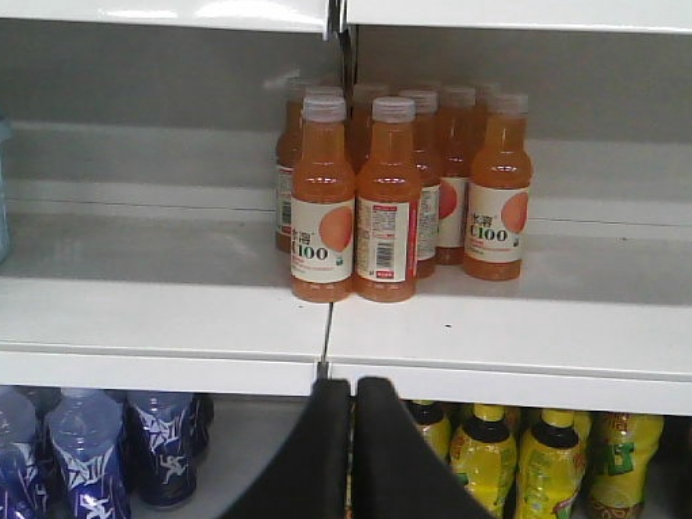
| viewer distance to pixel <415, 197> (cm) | 63.6 |
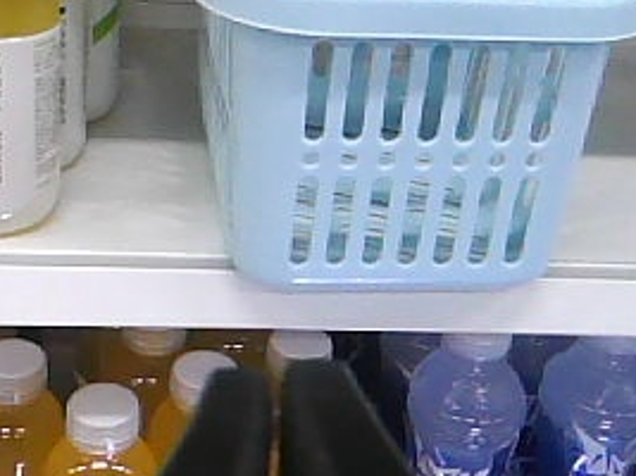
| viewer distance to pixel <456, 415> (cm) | 70.4 |
